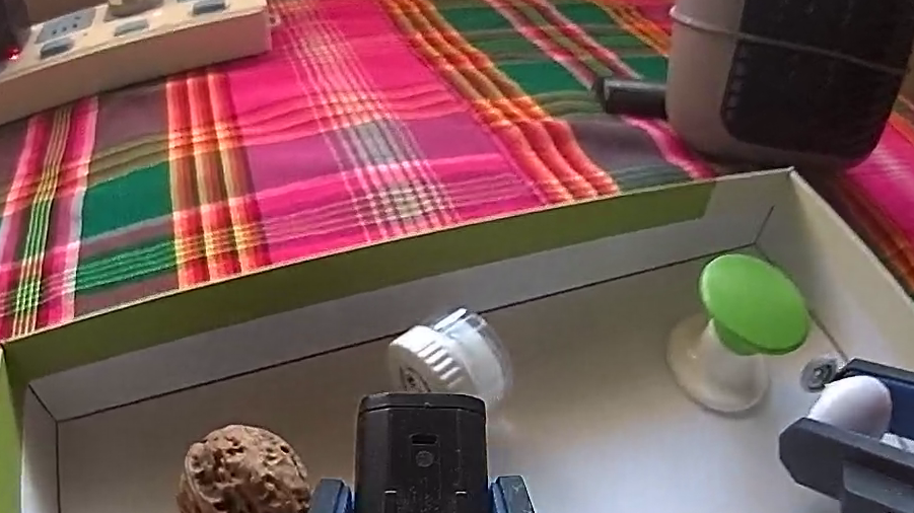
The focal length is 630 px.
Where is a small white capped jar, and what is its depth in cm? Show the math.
Position in the image: (449, 352)
Edge pixels: (391, 341), (509, 367)
Size in the image = sqrt((509 - 391)^2 + (367 - 341)^2) = 121 px
Real size ≈ 2.7 cm
Depth = focal length * real size / size in the image = 630 * 2.7 / 121 = 14.1 cm
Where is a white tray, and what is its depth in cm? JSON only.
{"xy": [620, 500], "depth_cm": 14.3}
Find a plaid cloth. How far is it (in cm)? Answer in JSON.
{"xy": [315, 135], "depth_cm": 23.9}
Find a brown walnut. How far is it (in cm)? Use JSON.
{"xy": [243, 494], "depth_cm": 11.5}
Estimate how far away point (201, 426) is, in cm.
15.2
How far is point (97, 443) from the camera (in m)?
0.147
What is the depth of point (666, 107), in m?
0.238
